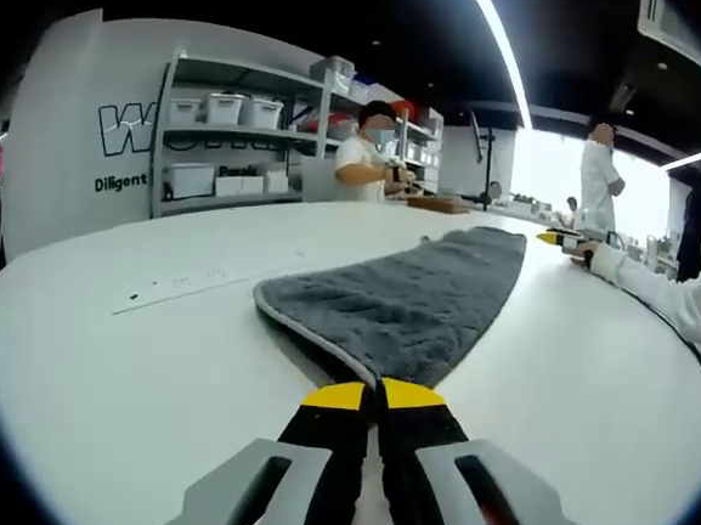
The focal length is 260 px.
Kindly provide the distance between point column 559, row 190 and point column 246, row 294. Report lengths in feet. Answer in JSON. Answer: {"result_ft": 20.6}
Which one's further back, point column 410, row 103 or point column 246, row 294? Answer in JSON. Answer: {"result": "point column 410, row 103"}
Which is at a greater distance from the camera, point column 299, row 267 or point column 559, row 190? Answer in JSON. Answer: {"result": "point column 559, row 190"}
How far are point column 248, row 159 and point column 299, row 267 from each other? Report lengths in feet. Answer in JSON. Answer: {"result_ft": 8.5}
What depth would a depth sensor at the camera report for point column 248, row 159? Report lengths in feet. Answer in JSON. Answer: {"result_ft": 7.9}
